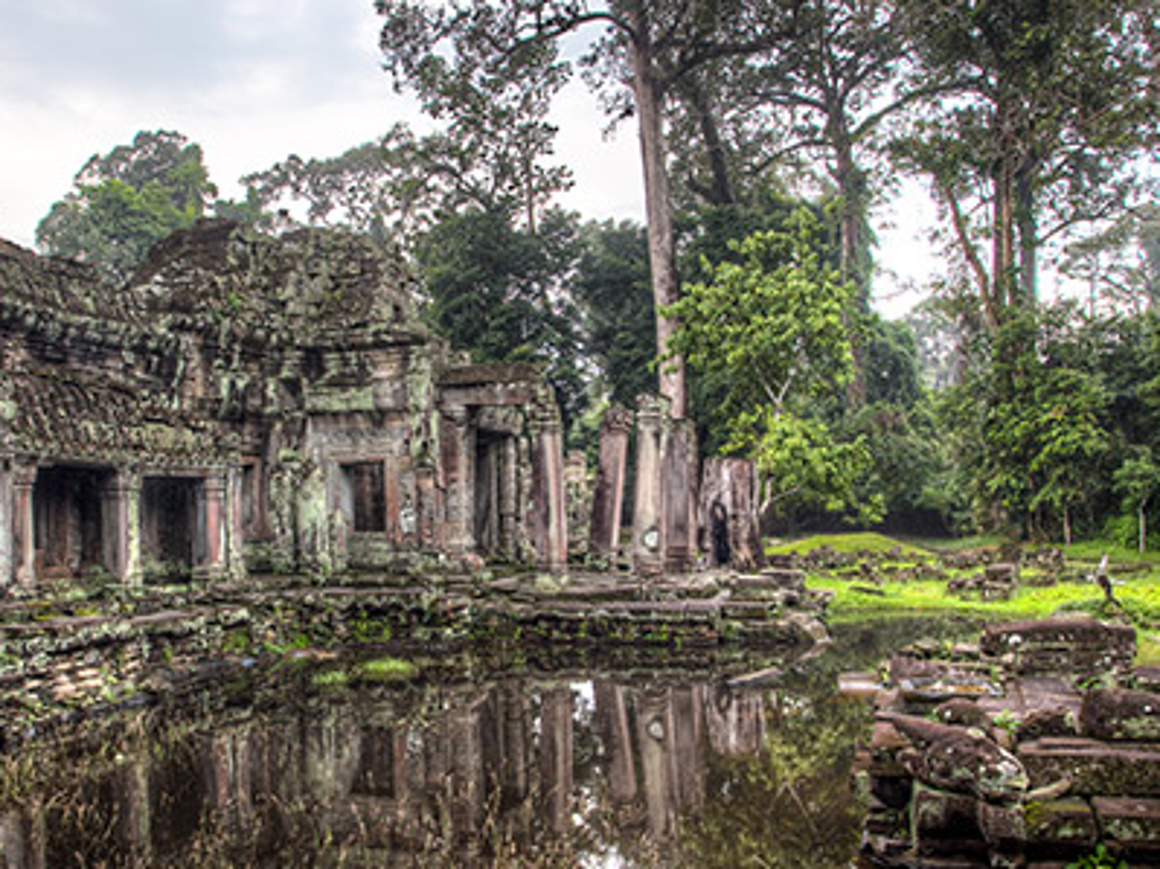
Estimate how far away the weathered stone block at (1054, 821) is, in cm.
444.9
